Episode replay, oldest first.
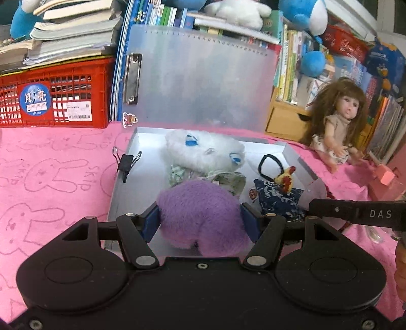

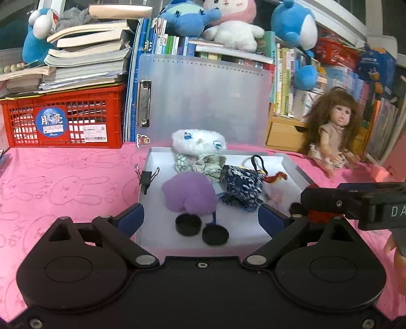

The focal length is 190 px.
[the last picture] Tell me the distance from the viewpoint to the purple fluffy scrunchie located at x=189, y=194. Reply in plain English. It's roughly 25.7 centimetres from the lens.
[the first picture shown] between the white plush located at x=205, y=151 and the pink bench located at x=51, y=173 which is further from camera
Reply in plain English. The farther one is the pink bench.
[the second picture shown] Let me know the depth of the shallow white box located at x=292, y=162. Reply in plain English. Estimated at 38.4 centimetres.
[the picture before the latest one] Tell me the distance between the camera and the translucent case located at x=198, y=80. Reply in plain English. About 36.4 centimetres.
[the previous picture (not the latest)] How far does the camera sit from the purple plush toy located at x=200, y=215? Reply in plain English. Close to 12.9 centimetres.
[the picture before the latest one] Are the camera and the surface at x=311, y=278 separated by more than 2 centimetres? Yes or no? yes
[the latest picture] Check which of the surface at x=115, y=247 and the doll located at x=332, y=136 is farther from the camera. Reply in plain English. The doll located at x=332, y=136 is farther.
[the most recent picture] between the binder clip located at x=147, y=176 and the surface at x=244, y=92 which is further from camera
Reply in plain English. the surface at x=244, y=92
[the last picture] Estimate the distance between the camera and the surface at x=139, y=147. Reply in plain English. Around 40.1 centimetres.
